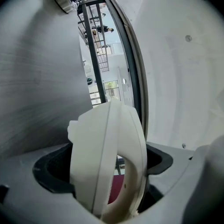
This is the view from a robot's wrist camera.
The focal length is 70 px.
[request] If I'm looking through this camera, how far away is pixel (139, 93)? Give it in centimetres.
[reply] 33.2 cm.
[request] If I'm looking through this camera, how far away is pixel (95, 66)? Give it in centimetres.
[reply] 29.7 cm.
[request] If I'm looking through this camera, how far away is pixel (110, 59)? Give it in centimetres.
[reply] 473.7 cm.
[request] If I'm looking through this camera, how far away is pixel (130, 57)? Give it in centimetres.
[reply] 27.1 cm.
[request] If I'm looking through this camera, how far away is pixel (139, 101)? Give it in centimetres.
[reply] 34.5 cm.
[request] If I'm looking through this camera, how far away is pixel (115, 94)? Give it in centimetres.
[reply] 797.3 cm.
[request] How much distance separates the camera from pixel (91, 95)? Give it in centimetres.
[reply] 824.6 cm.
[request] How far is pixel (130, 57) to pixel (110, 59)? Give it in centimetres.
[reply] 612.9 cm.
